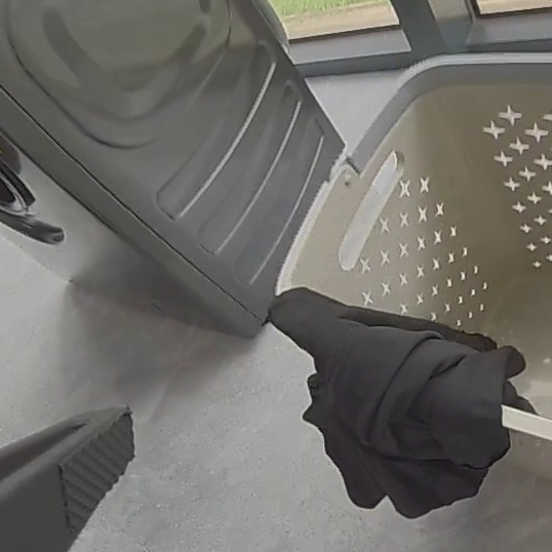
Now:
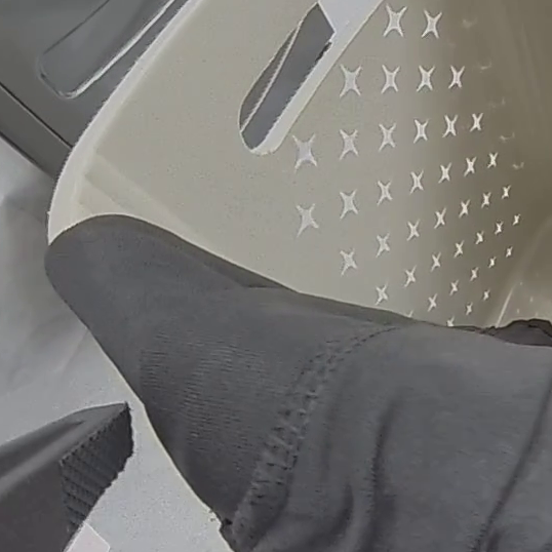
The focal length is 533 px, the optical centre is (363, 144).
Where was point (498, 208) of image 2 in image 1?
[472, 280]
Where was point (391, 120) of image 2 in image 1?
[405, 240]
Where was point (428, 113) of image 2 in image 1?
[424, 232]
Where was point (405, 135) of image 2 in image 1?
[413, 247]
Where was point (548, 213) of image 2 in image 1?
[508, 279]
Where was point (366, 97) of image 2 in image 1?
[392, 231]
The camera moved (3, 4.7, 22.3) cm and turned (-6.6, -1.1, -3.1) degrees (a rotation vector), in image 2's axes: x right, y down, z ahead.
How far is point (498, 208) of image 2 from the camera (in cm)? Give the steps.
In image 1: (472, 280)
Lens distortion: small
Corrected for the turn = (472, 280) rotated by (6.6, 1.1, 3.1) degrees = (474, 222)
Disparity in x = 474 - 498 = -24 px
Pixels from centre = 474 - 363 = 111 px
Depth = (focal length × move right - pixels from centre × move ahead) / disparity = (533 × 3 - 111 × 22.3) / (-24) = (1599 - 2475.3) / (-24) = -876.3 / (-24) = 36.5 cm
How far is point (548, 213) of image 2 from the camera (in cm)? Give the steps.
In image 1: (508, 279)
Lens distortion: too large to triangulate
Depth by eye ≈ 43.6 cm
